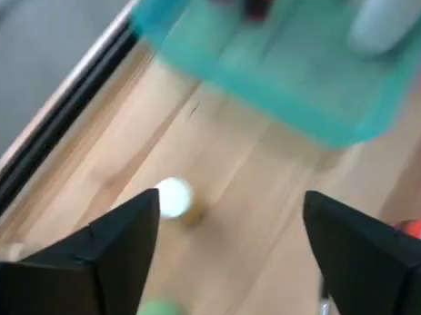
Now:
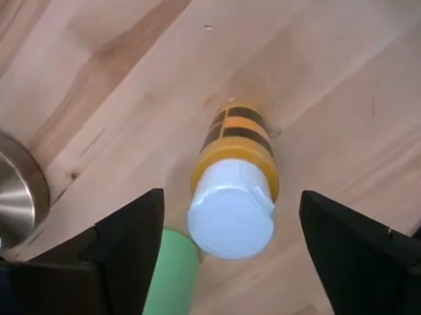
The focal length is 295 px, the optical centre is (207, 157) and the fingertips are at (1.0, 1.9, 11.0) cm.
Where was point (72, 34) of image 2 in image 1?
[90, 177]
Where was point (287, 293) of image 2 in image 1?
out of view
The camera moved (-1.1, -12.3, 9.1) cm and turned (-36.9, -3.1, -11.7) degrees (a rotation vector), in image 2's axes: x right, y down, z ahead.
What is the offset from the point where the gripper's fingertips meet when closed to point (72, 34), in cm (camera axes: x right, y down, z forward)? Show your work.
Match in image 1: (90, 177)
Lens distortion: small
With the camera's turn undone = (90, 177) rotated by (36.9, 3.1, 11.7) degrees = (106, -62)
Shift in y = -62 - 34 = -96 px
Pixels from centre = -62 - 157 = -219 px
Depth = (focal length · move down - pixels from centre · move ahead) / shift = (295 · (-12.3) - (-219) · 9.1) / (-96) = (-3628.5 - (-1992.9)) / (-96) = -1635.6 / (-96) = 17.0 cm
Right of the camera = (x - centre x) · depth / focal length = (72 - 207) · 17.0 / 295 = -7.8 cm
Down from the camera = (y - centre y) · depth / focal length = (34 - 157) · 17.0 / 295 = -7.1 cm
From the fingertips = (right, down, depth) - fingertips = (-7.8, -7.1, 17.0) - (1.0, 1.9, 11.0) = (-8.8, -9.0, 6.0) cm
Would closing now pinch that exact spot? no
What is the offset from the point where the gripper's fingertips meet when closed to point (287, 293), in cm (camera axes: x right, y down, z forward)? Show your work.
Match in image 1: out of view, so can't triangulate
Depth by eye ≈ 22.6 cm
Right of the camera = (x - centre x) · depth / focal length = (287 - 207) · 22.6 / 295 = 6.1 cm
Down from the camera = (y - centre y) · depth / focal length = (293 - 157) · 22.6 / 295 = 10.4 cm
From the fingertips = (right, down, depth) - fingertips = (6.1, 10.4, 22.6) - (1.0, 1.9, 11.0) = (5.1, 8.5, 11.6) cm
Would closing now pinch that exact spot? no
